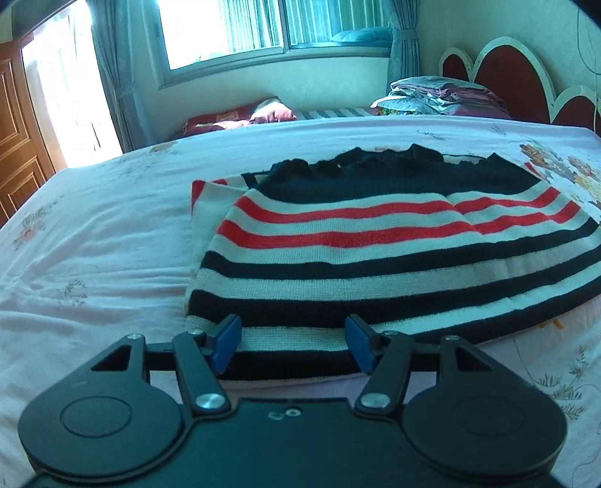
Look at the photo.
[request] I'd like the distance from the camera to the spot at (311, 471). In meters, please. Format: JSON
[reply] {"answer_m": 0.040}
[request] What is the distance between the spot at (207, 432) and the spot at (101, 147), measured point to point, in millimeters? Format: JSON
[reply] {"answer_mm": 3913}
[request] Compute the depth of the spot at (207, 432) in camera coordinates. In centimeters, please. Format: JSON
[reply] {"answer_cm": 5.0}
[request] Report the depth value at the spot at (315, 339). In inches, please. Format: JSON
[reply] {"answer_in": 6.3}
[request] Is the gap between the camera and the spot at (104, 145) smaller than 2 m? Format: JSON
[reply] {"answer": false}
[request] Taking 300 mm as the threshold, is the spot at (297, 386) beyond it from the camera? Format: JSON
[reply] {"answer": false}
